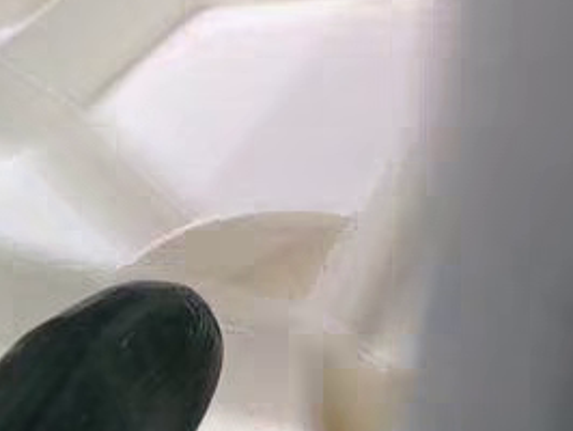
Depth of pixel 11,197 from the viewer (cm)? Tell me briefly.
Around 24.0cm.
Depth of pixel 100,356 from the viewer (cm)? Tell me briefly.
Around 7.4cm.
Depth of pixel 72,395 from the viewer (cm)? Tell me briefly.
Around 7.0cm.
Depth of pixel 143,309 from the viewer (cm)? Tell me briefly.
Around 8.5cm.
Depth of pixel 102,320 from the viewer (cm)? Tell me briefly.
Around 8.0cm.
